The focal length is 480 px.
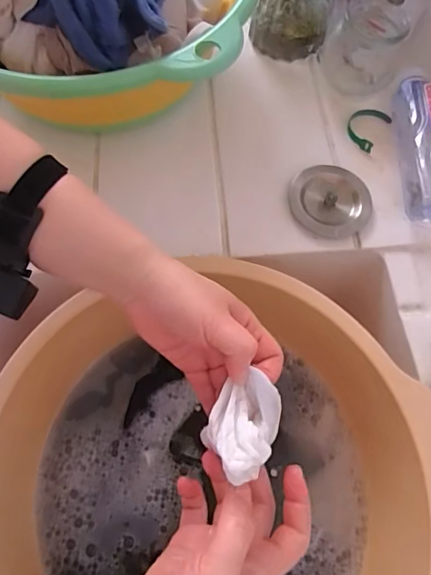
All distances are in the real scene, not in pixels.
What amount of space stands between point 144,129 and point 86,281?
0.867 feet

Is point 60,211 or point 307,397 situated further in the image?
point 307,397

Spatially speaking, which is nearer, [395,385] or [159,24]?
[159,24]

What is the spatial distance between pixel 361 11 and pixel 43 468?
0.599 metres

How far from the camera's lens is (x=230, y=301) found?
1.161 ft

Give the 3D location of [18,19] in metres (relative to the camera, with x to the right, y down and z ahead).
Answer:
(-0.181, -0.245, 0.404)

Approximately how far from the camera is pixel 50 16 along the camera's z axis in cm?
38.5

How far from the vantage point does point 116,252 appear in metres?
0.342

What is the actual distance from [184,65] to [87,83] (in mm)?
84

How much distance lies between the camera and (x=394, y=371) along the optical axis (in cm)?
43.3

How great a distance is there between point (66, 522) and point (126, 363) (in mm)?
156

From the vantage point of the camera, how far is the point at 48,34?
415 millimetres

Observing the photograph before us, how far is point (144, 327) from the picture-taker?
37.3 centimetres

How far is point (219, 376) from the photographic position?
38.8 cm

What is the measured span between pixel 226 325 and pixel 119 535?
278 mm

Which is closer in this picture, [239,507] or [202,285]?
[239,507]

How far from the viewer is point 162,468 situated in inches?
19.99

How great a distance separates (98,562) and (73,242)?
0.317 m

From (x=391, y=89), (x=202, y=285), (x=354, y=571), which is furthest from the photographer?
(x=391, y=89)

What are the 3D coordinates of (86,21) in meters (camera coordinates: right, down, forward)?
(-0.107, -0.221, 0.369)

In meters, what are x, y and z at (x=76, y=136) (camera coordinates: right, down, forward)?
(-0.156, -0.169, 0.514)

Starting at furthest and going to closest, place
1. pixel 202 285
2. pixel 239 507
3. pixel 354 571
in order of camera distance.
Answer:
pixel 354 571 → pixel 202 285 → pixel 239 507

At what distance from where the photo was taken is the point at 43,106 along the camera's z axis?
0.472 m
